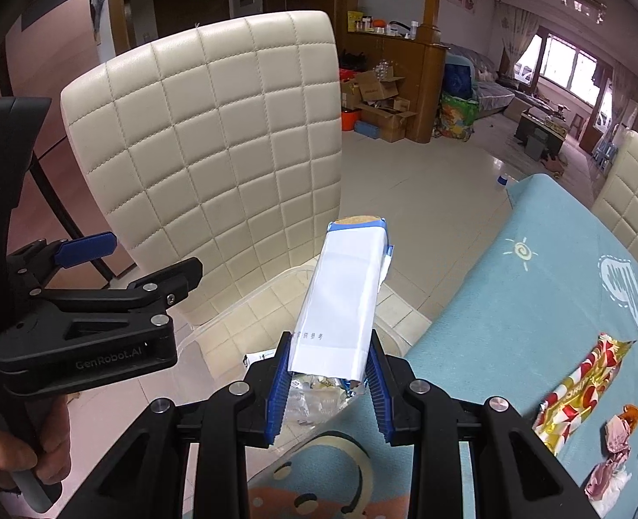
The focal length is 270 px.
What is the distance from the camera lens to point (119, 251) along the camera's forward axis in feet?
3.581

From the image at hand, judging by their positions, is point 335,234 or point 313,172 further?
point 313,172

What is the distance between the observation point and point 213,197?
0.361 metres

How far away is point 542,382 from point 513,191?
408mm

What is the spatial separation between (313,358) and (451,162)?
2.135 metres

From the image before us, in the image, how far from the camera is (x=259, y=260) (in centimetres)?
50.9

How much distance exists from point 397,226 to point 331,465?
1320mm

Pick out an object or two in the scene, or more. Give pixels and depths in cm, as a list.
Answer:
- white packet (344, 296): 11.0 cm

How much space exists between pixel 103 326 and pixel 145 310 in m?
0.022

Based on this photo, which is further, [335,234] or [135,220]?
[135,220]

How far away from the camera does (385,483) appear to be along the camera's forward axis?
0.110 meters

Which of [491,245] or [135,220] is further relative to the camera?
[135,220]

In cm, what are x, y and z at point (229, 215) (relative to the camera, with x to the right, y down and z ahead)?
(-14.0, -6.9, 39.9)

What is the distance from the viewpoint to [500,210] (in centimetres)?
144.7

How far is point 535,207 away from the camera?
0.885 feet

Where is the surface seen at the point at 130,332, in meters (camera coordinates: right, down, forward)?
(-0.067, 0.025, 0.074)

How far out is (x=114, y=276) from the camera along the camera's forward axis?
3.758ft

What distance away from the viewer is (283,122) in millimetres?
350
